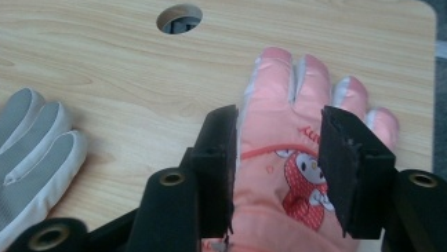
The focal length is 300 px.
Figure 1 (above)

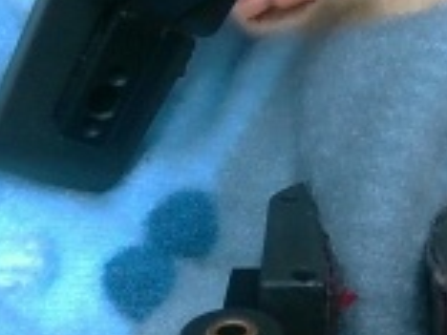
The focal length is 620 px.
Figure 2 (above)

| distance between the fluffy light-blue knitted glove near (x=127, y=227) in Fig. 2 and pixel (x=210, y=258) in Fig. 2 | 0.9in. |
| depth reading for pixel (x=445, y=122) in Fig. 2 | 3.4in. |
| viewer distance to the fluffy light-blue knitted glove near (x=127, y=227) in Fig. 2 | 4.8in. |
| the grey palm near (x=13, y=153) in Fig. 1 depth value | 8.8in. |
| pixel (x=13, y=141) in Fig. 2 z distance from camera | 4.2in. |
